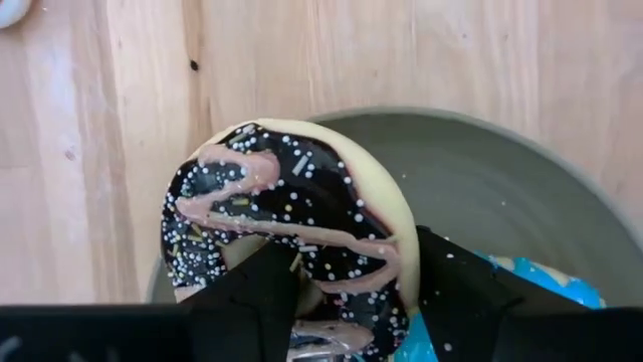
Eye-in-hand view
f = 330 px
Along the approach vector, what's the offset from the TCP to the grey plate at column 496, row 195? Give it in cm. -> roughly 2.3 cm
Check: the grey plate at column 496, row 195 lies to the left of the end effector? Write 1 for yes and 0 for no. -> 0
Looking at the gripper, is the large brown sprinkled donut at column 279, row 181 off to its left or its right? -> left
